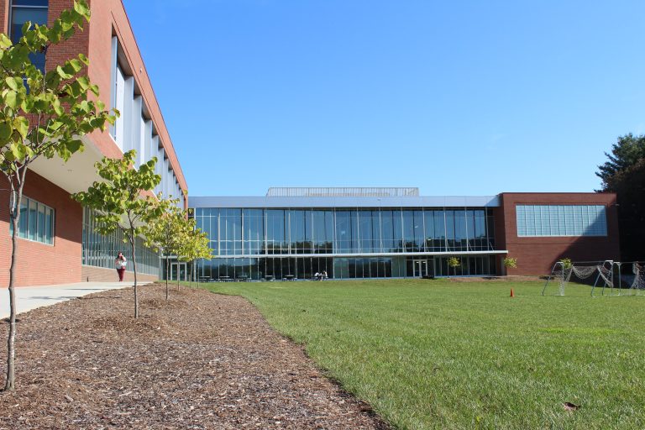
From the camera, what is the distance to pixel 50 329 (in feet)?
29.7

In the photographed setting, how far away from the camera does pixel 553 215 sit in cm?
6150

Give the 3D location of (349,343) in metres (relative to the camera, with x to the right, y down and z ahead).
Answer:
(0.44, 2.08, 8.84)

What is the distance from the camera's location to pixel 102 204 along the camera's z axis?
37.1ft

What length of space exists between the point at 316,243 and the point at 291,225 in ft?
11.0

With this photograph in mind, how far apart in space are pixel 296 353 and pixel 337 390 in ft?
7.94

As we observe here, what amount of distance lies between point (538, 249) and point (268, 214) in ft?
98.8

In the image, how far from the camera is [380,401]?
16.9ft

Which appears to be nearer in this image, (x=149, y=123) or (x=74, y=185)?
(x=74, y=185)

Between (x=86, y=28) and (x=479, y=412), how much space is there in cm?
1724

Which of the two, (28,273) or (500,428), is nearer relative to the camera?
(500,428)

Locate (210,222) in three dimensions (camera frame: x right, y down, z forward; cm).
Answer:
(-1206, 86, 5888)

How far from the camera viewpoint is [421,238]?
61.7 meters

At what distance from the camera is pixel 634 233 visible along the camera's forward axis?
67375 millimetres

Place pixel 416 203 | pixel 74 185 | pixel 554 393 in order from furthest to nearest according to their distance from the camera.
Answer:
pixel 416 203, pixel 74 185, pixel 554 393

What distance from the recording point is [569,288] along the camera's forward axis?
4262 centimetres

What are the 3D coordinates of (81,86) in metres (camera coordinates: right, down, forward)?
(-2.10, -1.13, 4.78)

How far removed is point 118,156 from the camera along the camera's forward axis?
72.6 ft

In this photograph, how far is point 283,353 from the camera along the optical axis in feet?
25.9

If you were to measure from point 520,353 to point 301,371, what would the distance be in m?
3.41

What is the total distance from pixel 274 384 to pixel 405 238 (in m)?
56.5

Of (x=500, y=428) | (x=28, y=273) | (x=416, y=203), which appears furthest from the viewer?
(x=416, y=203)

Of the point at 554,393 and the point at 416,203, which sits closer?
the point at 554,393
